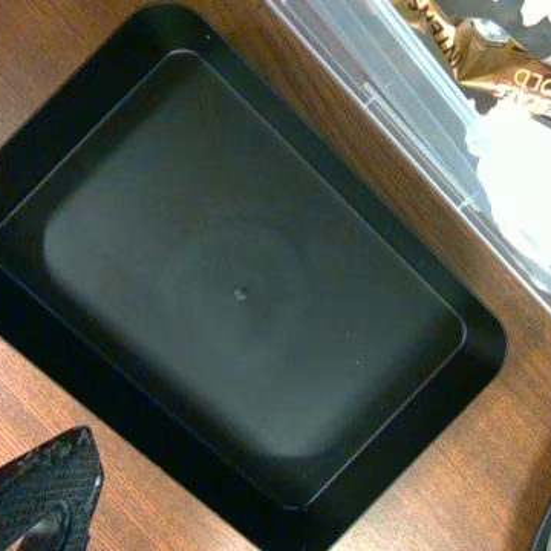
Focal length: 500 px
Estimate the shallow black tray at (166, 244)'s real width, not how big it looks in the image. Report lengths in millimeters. 193 mm
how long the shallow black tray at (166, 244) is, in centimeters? 27.6 cm
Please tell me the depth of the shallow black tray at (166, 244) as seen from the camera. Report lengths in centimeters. 29.2 cm
